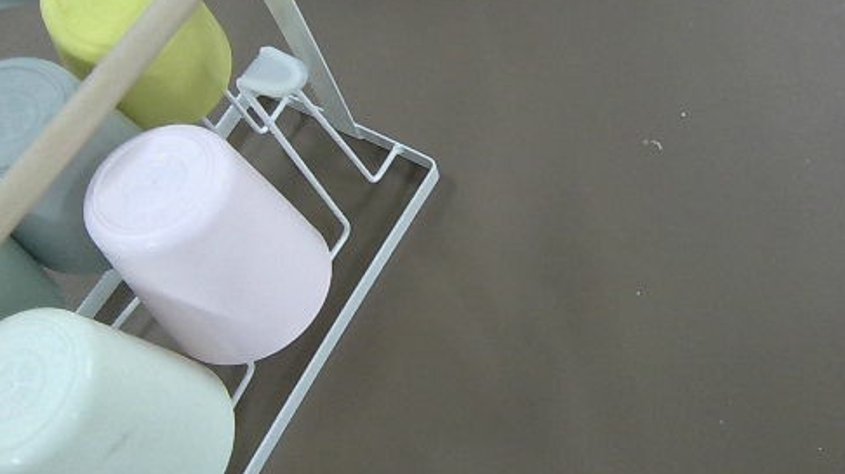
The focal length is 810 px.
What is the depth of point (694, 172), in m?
0.46
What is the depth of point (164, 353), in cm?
31.1
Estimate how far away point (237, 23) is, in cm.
52.0
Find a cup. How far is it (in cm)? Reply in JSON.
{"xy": [209, 245], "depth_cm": 28.7}
